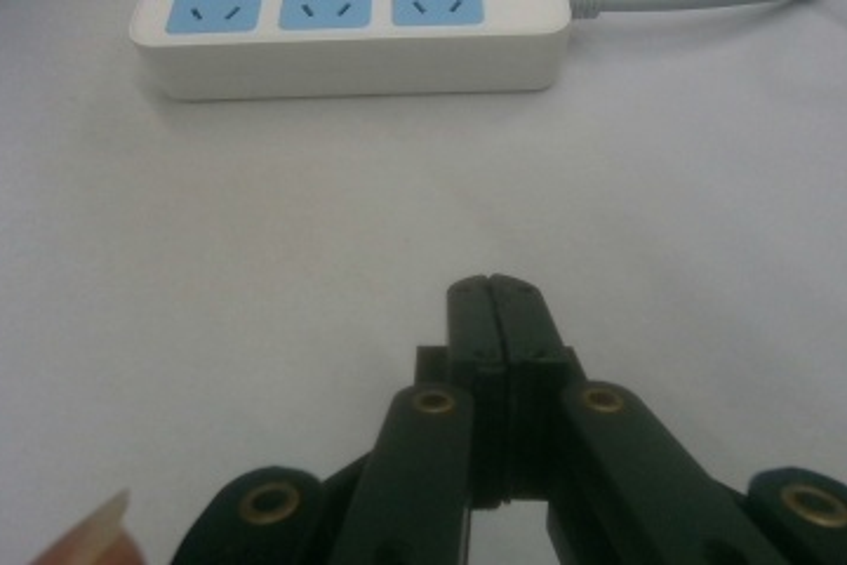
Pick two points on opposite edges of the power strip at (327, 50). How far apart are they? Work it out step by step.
Real size ≈ 15.8 cm
Edges: (139, 50), (563, 50)
Apparent size = 563 − 139 = 424 px
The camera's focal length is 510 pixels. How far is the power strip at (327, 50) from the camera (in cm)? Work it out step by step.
Depth = focal length × real size / apparent size = 510 × 15.8 / 424 = 19.0 cm
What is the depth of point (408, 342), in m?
0.17
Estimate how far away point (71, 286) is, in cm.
17.4
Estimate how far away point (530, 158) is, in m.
0.20
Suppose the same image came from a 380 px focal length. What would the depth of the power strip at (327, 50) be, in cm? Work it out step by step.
Depth = focal length × real size / apparent size = 380 × 15.8 / 424 = 14.2 cm
